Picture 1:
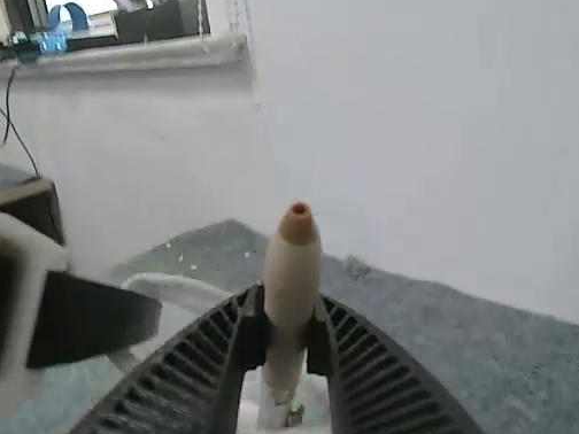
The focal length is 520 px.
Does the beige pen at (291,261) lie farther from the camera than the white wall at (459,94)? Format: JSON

{"value": false}

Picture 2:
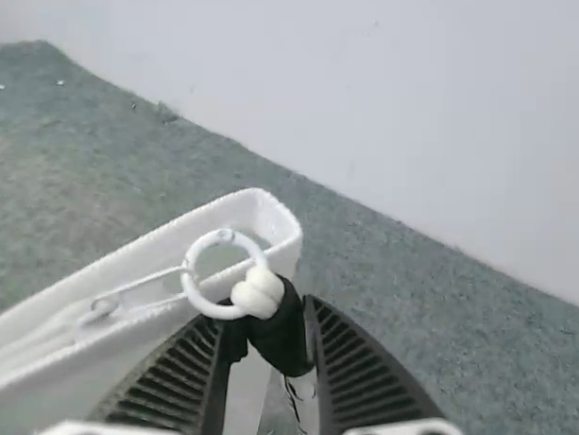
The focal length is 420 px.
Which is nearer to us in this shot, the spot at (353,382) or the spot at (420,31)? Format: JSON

{"value": "spot at (353,382)"}

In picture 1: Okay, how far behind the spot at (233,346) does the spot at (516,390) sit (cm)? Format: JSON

{"value_cm": 24.6}

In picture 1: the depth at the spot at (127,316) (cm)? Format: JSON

{"value_cm": 15.9}

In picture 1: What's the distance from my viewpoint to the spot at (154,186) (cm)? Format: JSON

{"value_cm": 91.9}

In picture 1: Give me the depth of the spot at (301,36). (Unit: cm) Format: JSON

{"value_cm": 56.4}

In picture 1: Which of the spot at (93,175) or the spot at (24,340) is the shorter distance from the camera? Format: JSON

{"value": "spot at (24,340)"}

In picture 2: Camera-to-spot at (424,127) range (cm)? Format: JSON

{"value_cm": 45.9}

